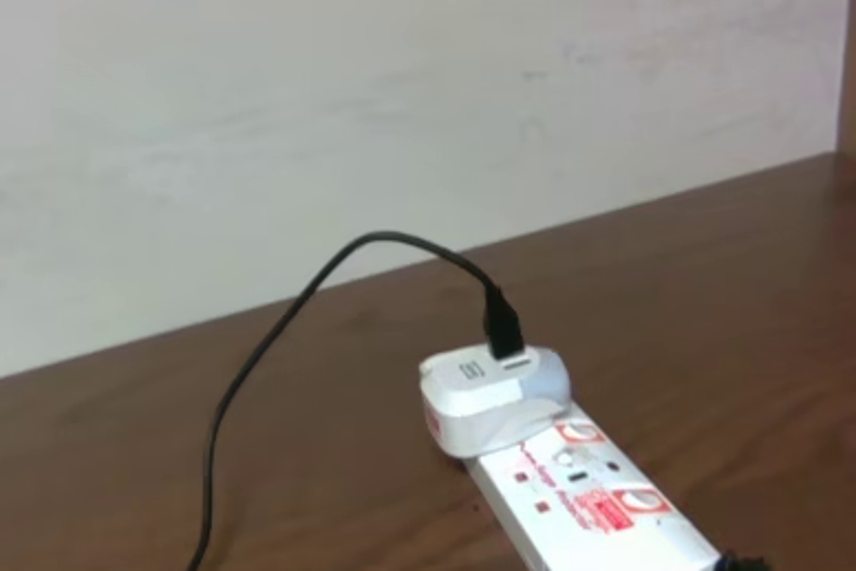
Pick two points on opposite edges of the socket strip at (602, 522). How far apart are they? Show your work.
Physical size ≈ 6.4 cm
Edge pixels: (528, 568), (658, 489)
Size in pixels = √((658 - 528)² + (568 - 489)²) = 152 px
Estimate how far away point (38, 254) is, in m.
0.570
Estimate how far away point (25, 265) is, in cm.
57.2
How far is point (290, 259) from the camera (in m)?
0.610
